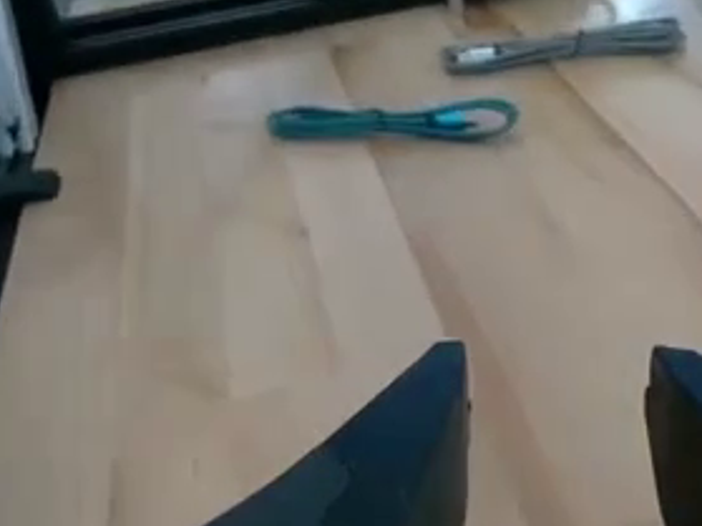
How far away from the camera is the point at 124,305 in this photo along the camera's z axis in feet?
1.323

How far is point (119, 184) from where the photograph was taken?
0.492 metres

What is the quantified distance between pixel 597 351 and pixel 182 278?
20.2 centimetres

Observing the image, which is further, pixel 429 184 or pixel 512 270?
pixel 429 184

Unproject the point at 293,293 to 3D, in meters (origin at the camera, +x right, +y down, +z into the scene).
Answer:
(-0.024, 0.014, 0.387)

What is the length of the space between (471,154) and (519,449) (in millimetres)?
209

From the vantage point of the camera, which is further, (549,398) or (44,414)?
(44,414)

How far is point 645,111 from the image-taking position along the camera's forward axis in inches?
18.15

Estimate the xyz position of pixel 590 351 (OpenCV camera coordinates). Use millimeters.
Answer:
(98, 36, 323)

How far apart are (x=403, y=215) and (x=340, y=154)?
0.255ft

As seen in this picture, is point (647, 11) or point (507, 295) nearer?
point (507, 295)

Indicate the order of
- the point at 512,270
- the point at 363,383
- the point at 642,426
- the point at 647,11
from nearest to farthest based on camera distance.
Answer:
the point at 642,426
the point at 363,383
the point at 512,270
the point at 647,11

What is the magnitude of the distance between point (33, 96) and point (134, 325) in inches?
10.29

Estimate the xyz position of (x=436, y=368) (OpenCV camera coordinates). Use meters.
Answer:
(0.010, 0.012, 0.096)

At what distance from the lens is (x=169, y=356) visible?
0.368 m

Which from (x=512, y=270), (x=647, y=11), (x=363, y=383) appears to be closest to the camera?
(x=363, y=383)

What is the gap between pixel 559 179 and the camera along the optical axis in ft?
1.384

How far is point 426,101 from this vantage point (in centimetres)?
51.5

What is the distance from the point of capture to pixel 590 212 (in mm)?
395

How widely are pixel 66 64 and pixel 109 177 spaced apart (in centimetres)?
16.8

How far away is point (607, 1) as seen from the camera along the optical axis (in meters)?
0.600

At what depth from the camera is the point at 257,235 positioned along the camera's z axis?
1.408 ft

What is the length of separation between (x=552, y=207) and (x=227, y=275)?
0.163 m
